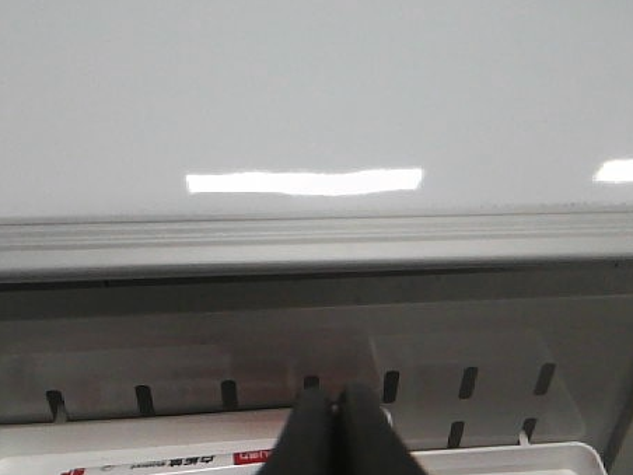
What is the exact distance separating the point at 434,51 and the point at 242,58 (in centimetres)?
6.9

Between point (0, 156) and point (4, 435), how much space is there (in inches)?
5.75

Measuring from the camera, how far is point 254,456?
12.75 inches

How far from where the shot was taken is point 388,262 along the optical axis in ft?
0.760

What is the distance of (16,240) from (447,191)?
14.3 centimetres

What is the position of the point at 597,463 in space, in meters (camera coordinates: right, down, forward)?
(0.138, 0.110, 0.331)

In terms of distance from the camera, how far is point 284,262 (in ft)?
0.753

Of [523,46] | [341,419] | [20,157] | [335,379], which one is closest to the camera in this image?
[341,419]

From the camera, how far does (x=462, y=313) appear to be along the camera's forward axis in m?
0.272

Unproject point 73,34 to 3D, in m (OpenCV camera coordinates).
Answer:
(-0.082, -0.069, 0.239)

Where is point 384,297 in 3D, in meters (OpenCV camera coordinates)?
(0.026, 0.023, 0.262)

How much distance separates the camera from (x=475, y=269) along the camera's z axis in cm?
25.2

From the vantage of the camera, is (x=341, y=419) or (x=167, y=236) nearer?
(x=341, y=419)

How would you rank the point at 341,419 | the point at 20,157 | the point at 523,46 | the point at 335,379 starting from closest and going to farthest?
the point at 341,419 → the point at 20,157 → the point at 523,46 → the point at 335,379

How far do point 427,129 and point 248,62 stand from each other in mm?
67

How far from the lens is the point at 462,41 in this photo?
0.832 ft

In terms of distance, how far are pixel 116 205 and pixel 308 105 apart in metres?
0.072

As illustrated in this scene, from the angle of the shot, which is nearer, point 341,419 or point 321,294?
point 341,419

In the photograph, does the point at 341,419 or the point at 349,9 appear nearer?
the point at 341,419

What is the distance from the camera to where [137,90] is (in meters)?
0.234

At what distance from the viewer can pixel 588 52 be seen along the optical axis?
25.7cm

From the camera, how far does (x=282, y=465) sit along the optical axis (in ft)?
0.282

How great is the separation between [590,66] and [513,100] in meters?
0.035
